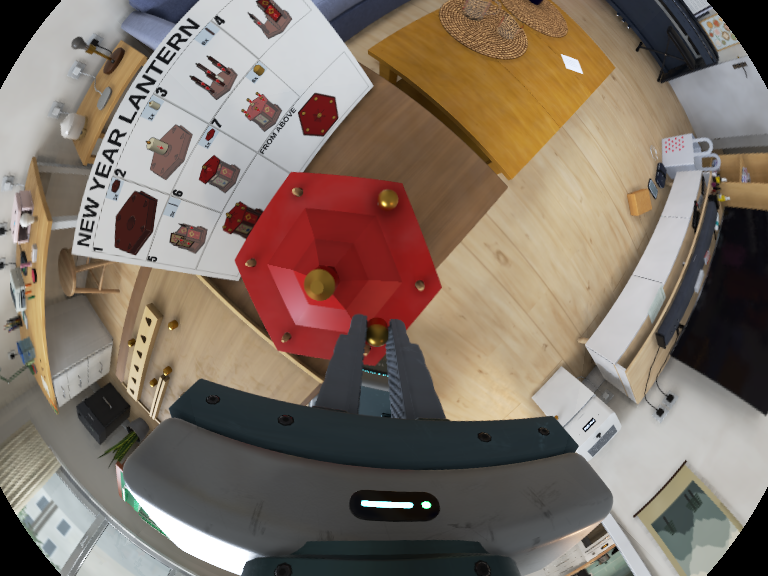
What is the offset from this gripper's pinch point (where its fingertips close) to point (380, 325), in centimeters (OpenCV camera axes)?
(0.3, -0.7, -1.6)

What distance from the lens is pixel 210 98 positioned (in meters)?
0.198

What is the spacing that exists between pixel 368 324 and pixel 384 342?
0.019m

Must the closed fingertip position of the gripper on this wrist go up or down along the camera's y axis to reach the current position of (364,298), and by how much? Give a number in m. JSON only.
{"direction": "up", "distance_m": 0.024}

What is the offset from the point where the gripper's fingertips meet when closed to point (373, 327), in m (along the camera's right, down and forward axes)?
(-0.002, -0.005, -0.017)

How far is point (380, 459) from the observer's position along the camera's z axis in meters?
0.055

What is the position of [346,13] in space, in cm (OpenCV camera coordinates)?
(-16.8, -122.8, 68.9)

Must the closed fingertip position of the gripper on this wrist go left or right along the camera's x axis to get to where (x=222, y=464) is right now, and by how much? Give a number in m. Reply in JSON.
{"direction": "left", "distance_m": 0.030}

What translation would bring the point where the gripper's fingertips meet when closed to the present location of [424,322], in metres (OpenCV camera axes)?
(0.202, 0.133, 1.042)

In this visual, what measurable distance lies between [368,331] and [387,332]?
1.4 centimetres

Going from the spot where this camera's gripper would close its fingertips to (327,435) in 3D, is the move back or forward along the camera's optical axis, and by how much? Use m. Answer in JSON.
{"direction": "back", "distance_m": 0.145}

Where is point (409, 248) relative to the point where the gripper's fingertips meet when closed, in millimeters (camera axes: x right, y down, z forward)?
(30, -71, 38)

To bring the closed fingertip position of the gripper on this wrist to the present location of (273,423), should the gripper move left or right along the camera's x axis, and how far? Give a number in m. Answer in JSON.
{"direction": "left", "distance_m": 0.024}

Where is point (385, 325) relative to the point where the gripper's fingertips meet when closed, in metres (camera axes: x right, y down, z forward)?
(0.007, -0.006, -0.009)

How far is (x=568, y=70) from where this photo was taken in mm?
613

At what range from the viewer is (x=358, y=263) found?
0.230m

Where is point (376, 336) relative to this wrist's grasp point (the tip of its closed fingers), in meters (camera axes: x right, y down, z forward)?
(0.000, 0.001, -0.020)

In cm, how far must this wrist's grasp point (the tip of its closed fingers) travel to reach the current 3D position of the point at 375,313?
5.1

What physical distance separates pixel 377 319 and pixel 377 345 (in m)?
0.022

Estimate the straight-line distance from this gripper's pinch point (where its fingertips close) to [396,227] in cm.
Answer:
9.8
